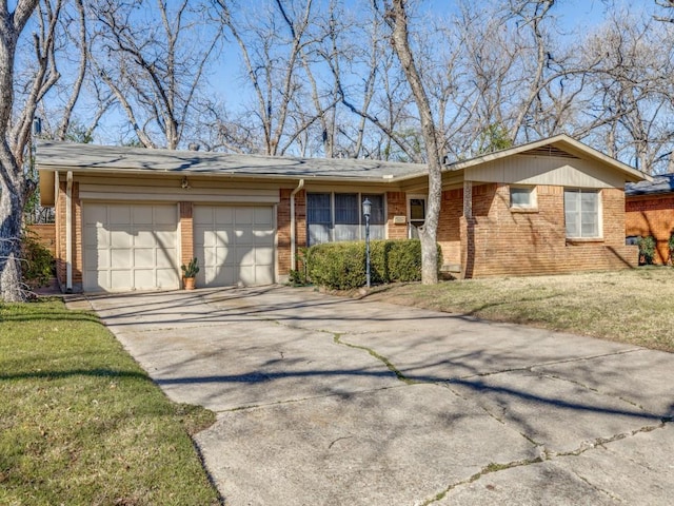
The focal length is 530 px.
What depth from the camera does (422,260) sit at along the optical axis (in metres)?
11.5

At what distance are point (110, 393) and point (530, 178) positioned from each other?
12.5m

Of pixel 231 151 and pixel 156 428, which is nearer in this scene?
pixel 156 428

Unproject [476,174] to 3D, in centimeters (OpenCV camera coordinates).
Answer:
(344, -194, 1308)

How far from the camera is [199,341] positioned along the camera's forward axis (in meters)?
6.05

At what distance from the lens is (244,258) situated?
13.4m

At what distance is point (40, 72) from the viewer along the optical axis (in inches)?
458

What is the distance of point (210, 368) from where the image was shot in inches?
185

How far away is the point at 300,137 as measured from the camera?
109 ft

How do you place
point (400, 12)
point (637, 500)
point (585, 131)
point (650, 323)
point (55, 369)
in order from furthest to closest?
point (585, 131), point (400, 12), point (650, 323), point (55, 369), point (637, 500)

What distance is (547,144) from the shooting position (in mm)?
13930

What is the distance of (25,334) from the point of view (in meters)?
5.88

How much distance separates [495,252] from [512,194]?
1.81 metres

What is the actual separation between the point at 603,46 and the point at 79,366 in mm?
25716

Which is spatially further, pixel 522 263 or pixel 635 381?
pixel 522 263

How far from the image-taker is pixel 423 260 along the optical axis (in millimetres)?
11523

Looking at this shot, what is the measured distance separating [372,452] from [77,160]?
10.9 m

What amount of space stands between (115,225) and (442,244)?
8622 millimetres

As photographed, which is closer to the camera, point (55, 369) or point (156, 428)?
point (156, 428)

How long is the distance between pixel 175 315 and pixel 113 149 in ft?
26.4

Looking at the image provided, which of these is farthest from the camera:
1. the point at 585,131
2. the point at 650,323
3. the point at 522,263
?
the point at 585,131

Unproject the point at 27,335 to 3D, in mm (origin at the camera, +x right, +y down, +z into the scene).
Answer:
(-3392, 907, 5816)

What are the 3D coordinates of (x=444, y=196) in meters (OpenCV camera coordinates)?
(3.05, -1.59, 14.99)
